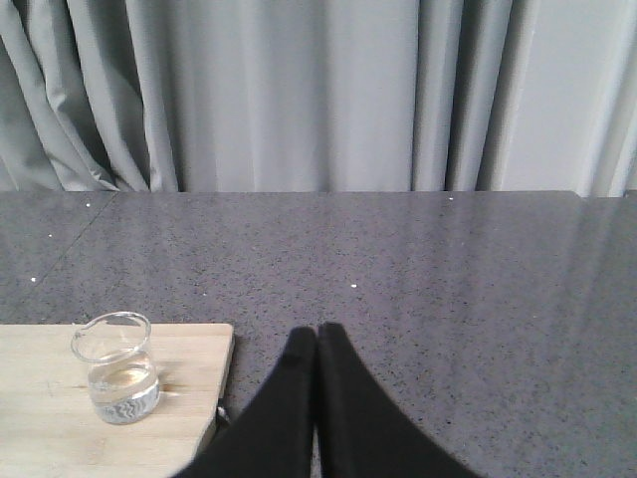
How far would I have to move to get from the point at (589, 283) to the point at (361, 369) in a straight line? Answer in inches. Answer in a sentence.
The direct distance between the point at (589, 283) and the point at (361, 369) works out to 19.9 inches.
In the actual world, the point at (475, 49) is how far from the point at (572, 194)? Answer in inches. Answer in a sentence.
A string stretched from the point at (475, 49) to the point at (572, 194) would measure 10.2 inches.
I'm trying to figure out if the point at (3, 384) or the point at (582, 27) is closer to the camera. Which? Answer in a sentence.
Measured from the camera, the closer of the point at (3, 384) and the point at (582, 27) is the point at (3, 384).
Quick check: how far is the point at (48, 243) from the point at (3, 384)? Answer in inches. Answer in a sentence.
The 3D distance between the point at (48, 243) and the point at (3, 384) comes to 10.1 inches.
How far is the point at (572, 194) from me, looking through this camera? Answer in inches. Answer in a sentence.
The camera sees the point at (572, 194) at a depth of 28.1 inches.
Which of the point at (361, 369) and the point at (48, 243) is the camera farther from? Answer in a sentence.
Looking at the point at (361, 369) and the point at (48, 243), the one further back is the point at (48, 243).
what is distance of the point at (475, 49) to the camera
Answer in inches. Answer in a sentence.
The point at (475, 49) lies at roughly 25.2 inches from the camera.
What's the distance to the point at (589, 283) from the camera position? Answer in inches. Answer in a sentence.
Measured from the camera, the point at (589, 283) is 20.3 inches away.
